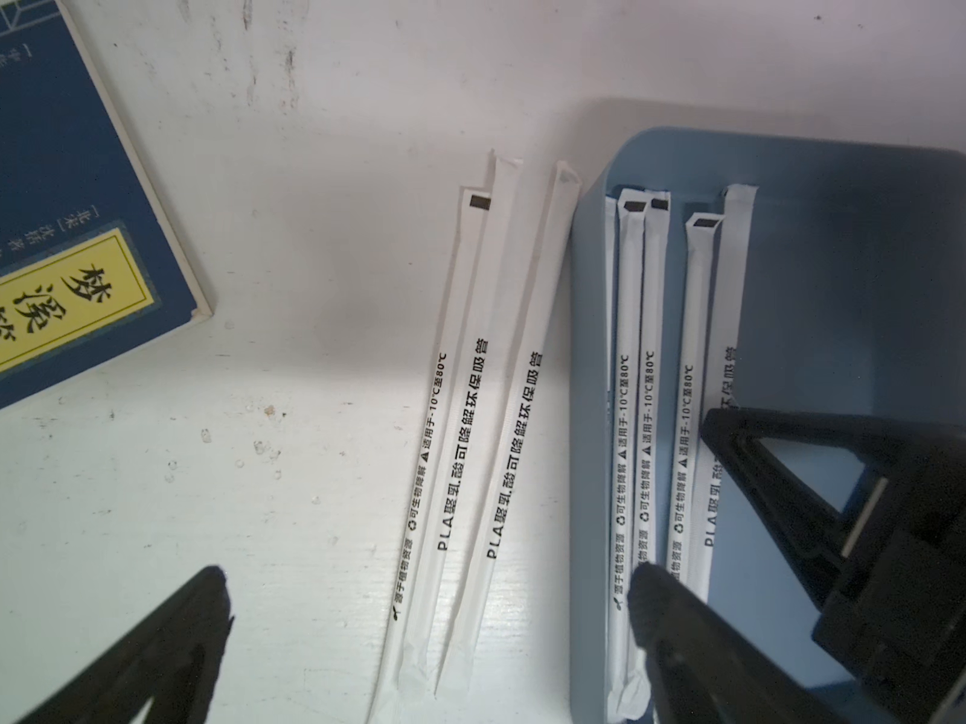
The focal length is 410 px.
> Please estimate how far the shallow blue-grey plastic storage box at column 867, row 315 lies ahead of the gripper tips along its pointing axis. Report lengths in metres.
0.138 meters along the approach axis.
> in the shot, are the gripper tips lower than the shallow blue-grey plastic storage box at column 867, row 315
Yes.
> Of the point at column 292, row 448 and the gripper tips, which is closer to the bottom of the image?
The gripper tips are closer to the bottom edge than the point at column 292, row 448.
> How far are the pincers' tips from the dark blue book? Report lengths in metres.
The gap is 0.184 meters.
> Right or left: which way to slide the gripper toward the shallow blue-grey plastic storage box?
The shallow blue-grey plastic storage box? right.
